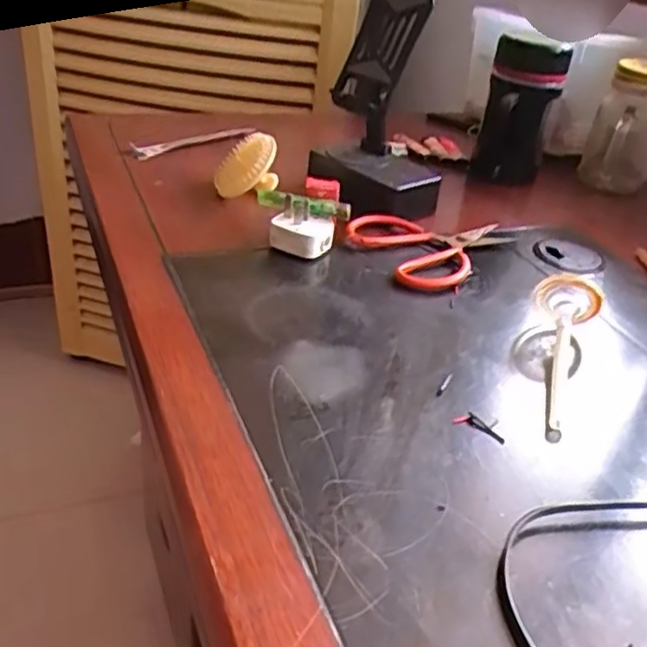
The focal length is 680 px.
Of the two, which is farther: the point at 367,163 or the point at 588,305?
the point at 367,163

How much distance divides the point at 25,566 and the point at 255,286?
0.97m

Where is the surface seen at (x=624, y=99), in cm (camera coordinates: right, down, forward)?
(31.2, -23.1, 70.1)

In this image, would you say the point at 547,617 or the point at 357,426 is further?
the point at 357,426

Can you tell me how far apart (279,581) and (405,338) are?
8.49 inches

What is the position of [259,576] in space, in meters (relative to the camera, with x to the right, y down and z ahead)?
(-0.028, 0.111, 0.296)

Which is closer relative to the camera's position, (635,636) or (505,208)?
(635,636)

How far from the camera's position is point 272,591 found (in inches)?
11.41

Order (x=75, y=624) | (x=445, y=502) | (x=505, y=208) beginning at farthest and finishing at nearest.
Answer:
(x=75, y=624) → (x=505, y=208) → (x=445, y=502)

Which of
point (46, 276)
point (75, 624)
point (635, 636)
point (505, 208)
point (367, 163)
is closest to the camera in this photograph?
point (635, 636)

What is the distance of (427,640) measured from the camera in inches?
10.99

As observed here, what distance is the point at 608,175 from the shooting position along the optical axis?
2.392 feet

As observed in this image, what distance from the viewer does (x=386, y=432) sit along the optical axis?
0.38 meters

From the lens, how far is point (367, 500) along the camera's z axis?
342 mm

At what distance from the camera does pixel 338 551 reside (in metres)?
0.31

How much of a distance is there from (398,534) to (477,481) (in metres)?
0.06

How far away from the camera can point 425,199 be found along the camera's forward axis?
624 mm

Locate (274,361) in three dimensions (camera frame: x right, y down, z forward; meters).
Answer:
(-0.031, 0.024, 0.425)

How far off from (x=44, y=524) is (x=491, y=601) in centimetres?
111.5

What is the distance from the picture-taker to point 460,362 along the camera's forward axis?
0.45m

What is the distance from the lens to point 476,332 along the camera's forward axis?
0.48 metres

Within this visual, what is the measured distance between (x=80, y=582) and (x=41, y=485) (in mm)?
195

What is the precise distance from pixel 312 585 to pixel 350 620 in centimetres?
2.2
